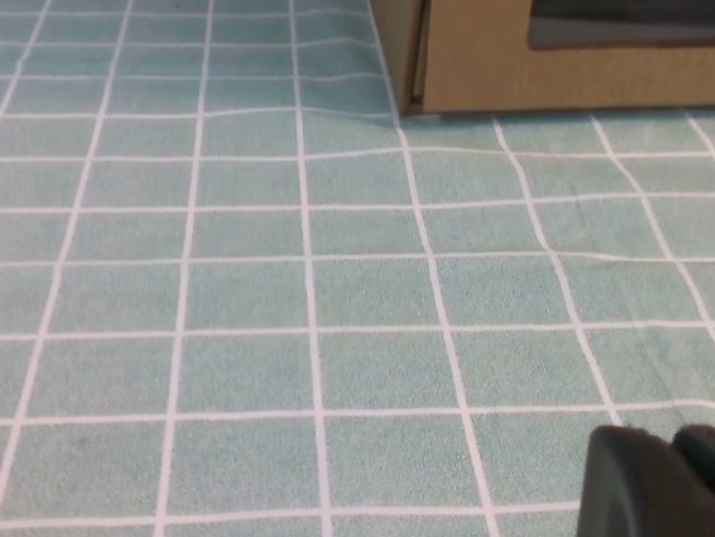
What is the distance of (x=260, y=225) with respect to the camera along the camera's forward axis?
1.203 ft

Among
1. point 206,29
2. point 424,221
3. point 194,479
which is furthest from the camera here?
point 206,29

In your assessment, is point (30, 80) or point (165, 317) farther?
point (30, 80)

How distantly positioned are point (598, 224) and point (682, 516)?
0.299 meters

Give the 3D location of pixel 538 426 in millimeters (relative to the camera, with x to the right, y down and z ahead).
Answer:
(58, 50, 291)

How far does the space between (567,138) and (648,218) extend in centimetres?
6.7

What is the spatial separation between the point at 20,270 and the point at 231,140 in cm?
12.2

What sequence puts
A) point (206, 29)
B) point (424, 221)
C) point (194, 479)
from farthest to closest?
point (206, 29), point (424, 221), point (194, 479)

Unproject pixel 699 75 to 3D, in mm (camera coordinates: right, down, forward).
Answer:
(158, -89, 439)

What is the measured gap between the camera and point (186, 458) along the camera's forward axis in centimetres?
27.2

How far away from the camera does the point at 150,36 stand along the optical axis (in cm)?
49.6

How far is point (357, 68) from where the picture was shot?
47.8 centimetres

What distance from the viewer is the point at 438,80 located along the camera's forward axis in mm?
423

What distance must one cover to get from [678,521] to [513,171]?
1.063 ft

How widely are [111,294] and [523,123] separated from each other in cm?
21.8

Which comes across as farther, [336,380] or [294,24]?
[294,24]

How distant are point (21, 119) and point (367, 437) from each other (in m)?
0.244

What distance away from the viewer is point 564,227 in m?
0.377

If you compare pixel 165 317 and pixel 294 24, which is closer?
pixel 165 317

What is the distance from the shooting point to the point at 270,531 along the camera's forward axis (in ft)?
0.832

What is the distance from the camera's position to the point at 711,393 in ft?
1.009

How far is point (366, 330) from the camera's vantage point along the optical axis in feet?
1.054

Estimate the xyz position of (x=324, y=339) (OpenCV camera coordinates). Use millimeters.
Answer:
(-12, 25, 317)
